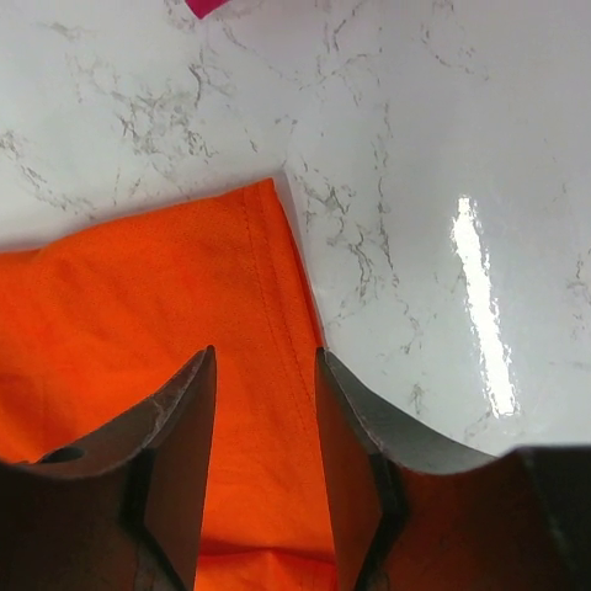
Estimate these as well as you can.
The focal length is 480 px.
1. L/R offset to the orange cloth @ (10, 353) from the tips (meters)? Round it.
Left by 0.13 meters.
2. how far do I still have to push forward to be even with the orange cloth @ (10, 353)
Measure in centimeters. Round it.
5 centimeters.
